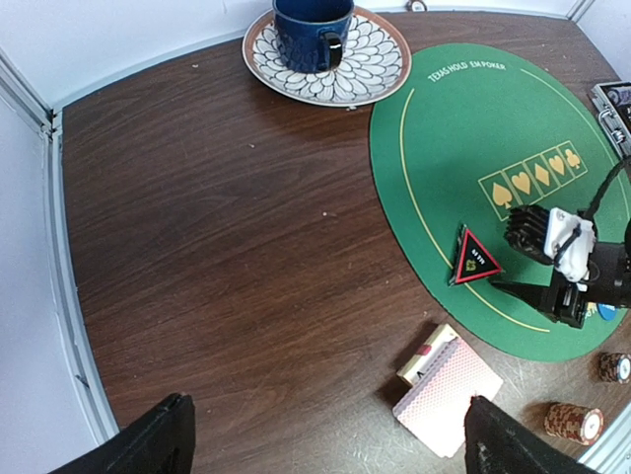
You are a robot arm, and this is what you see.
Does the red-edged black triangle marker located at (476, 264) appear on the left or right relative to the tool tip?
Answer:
right
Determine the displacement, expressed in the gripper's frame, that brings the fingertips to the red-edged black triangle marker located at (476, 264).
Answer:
0.155 m to the right, 0.061 m down, 0.222 m forward
